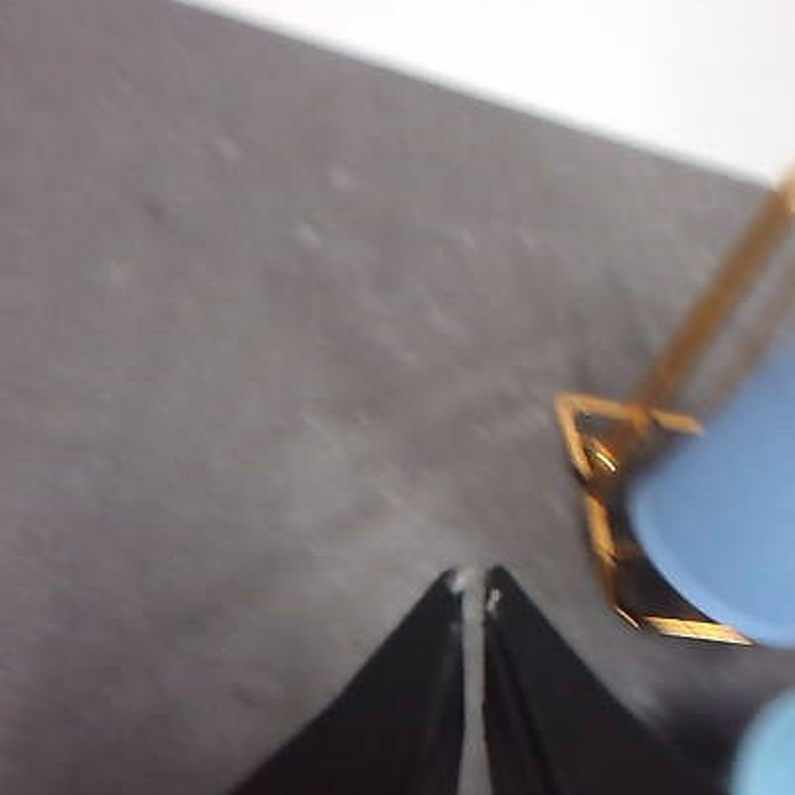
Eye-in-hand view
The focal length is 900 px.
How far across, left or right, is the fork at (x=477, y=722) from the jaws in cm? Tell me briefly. I can't find the fork in this picture.
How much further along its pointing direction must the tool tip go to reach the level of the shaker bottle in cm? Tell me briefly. This image doesn't seem to have a shaker bottle in it.
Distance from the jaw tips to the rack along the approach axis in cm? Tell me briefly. 22.3 centimetres in the pointing direction.
